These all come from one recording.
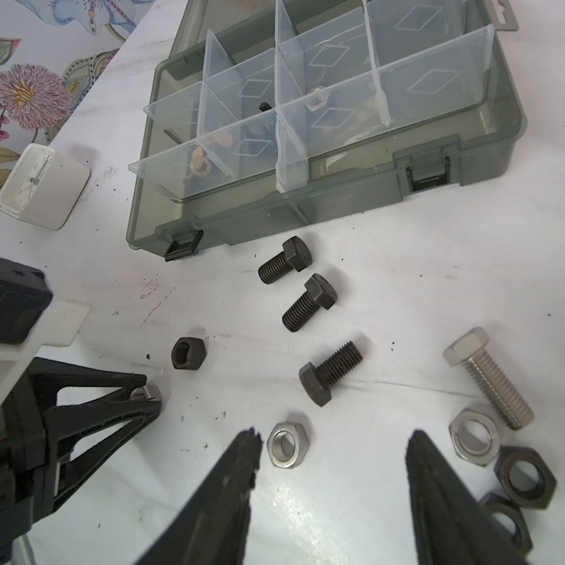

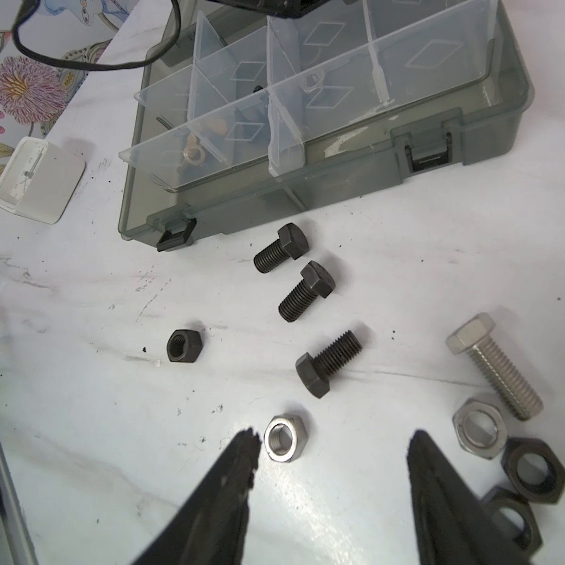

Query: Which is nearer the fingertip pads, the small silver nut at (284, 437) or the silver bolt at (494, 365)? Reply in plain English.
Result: The silver bolt is nearer.
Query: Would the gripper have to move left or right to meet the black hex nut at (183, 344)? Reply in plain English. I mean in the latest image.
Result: Left, no doubt.
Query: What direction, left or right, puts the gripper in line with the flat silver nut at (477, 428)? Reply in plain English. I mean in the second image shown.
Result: Easy: right.
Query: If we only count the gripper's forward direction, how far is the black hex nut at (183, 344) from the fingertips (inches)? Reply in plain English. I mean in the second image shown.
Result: 5.6 in more.
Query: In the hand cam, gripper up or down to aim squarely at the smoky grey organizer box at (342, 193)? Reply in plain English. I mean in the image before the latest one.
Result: Nudge it up.
